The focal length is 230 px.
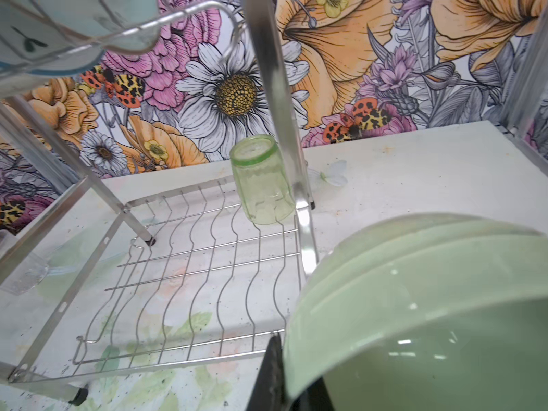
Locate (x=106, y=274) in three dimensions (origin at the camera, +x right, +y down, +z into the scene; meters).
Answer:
(-0.298, 0.117, 0.428)

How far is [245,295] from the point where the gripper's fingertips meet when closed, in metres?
0.240

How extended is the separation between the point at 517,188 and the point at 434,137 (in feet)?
0.565

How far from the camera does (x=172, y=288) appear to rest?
1.193 ft

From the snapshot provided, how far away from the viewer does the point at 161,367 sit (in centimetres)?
27.4

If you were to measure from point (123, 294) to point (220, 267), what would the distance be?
16.7cm

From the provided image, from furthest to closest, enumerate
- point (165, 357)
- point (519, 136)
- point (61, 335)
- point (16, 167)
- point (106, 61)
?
point (16, 167) > point (106, 61) > point (519, 136) > point (61, 335) > point (165, 357)

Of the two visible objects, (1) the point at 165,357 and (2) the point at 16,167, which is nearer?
(1) the point at 165,357

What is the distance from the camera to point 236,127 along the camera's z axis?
58.6 cm

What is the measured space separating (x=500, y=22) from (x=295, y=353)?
588 millimetres

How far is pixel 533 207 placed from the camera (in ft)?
0.957

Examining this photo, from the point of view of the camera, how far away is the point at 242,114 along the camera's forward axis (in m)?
0.562

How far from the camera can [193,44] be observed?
486mm

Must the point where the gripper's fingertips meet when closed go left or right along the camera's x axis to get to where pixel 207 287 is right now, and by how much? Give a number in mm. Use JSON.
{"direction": "left", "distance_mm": 103}

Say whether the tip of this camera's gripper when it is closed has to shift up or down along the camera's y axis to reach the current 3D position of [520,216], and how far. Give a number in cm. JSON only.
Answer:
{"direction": "up", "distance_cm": 4.1}

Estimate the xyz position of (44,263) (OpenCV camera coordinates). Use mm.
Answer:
(-455, 109, 485)

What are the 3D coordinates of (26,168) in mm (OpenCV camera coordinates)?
(-706, -98, 717)

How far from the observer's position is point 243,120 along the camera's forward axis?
570mm

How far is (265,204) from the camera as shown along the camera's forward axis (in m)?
0.304

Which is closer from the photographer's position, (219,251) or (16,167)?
(219,251)

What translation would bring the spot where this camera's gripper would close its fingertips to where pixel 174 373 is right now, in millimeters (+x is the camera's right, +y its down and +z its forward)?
(-123, 132, 182)

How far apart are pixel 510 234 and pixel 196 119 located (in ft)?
2.039

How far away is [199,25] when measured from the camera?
464 mm

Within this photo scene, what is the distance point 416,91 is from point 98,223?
753 millimetres

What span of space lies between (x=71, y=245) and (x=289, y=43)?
0.601 meters

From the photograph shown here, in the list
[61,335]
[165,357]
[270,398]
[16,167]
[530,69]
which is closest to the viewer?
[270,398]
